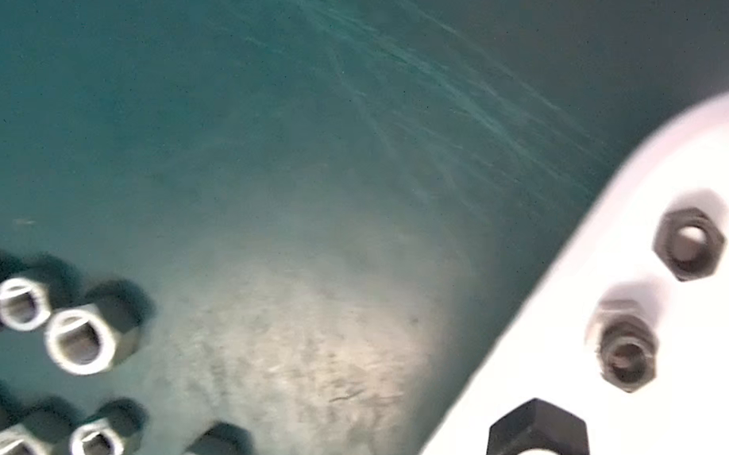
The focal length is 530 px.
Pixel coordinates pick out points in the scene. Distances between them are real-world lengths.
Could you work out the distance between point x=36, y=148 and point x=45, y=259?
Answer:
4 centimetres
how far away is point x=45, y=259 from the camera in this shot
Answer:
23 centimetres
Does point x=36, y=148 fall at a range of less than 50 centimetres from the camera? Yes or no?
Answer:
Yes
